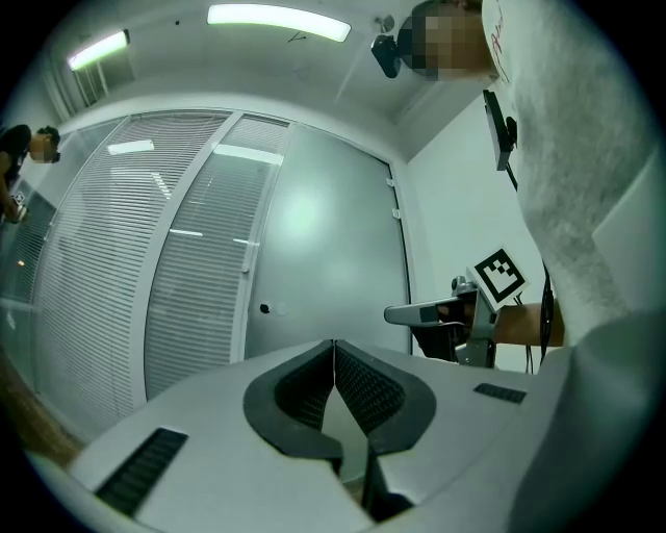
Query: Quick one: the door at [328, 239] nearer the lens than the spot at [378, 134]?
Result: yes
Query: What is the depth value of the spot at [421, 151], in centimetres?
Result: Somewhere near 114cm.
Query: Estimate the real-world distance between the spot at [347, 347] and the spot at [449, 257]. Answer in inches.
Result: Looks like 42in.
